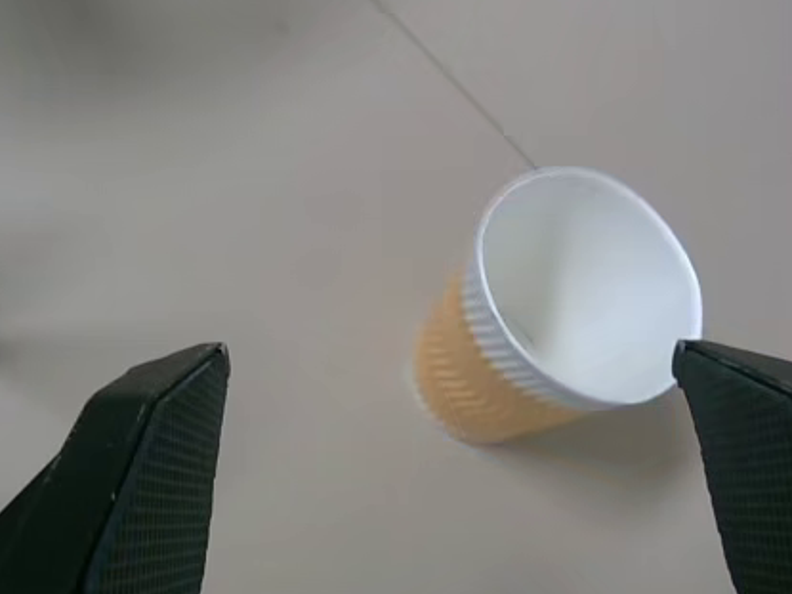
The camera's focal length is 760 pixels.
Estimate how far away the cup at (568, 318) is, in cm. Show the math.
Physical span: about 9.4 cm
Edges: (503, 440), (635, 193)
Span in pixels = sqrt((635 - 503)^2 + (440 - 193)^2) = 280 px
Depth = focal length * physical span / span in pixels = 760 * 9.4 / 280 = 25.5 cm
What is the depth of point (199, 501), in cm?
8.9
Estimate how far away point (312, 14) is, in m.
0.359
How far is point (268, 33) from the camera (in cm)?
34.5
